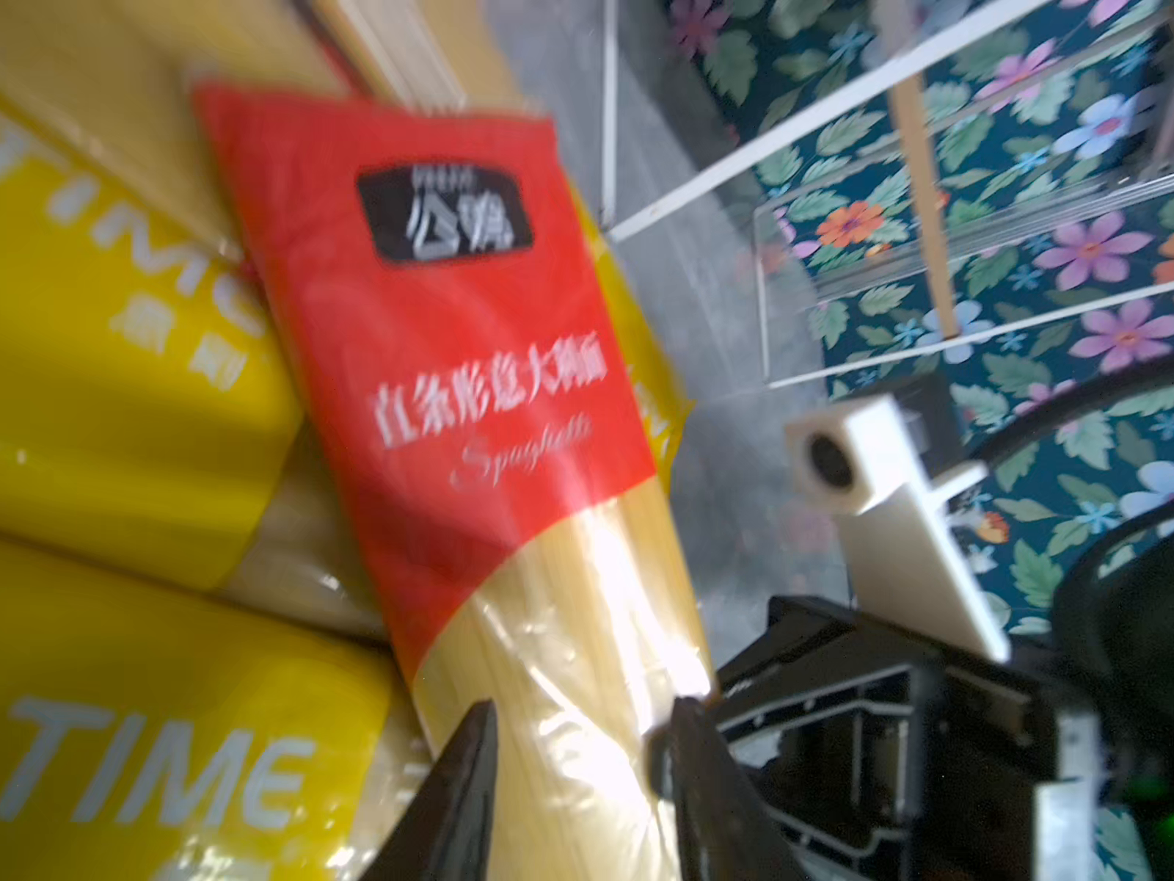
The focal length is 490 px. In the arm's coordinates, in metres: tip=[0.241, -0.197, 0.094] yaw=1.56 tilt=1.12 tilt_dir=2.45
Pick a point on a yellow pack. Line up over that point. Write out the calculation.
Yellow pack: at (144, 732)
Spot straight below the gripper: (430, 706)
Gap right in the image ≈ -0.052 m
Gap up in the image ≈ 0.001 m
Image right, in the arm's axes = (cos(yaw), sin(yaw)) = (cos(1.56), sin(1.56)) = (0.011, 1.000)
Image up, in the arm's axes = (-sin(yaw), cos(yaw)) = (-1.000, 0.011)
Move = gap right × image right + gap up × image up = -0.052 × (0.011, 1.000) + 0.001 × (-1.000, 0.011) = (-0.002, -0.052) m
New position = tip + move = (0.241, -0.197) + (-0.002, -0.052) = (0.239, -0.249) m
Length of the move = √((-0.002)² + (-0.052)²) = 0.052 m
Lined up already (within 0.02 m)? 0.052 ≥ 0.02, so no
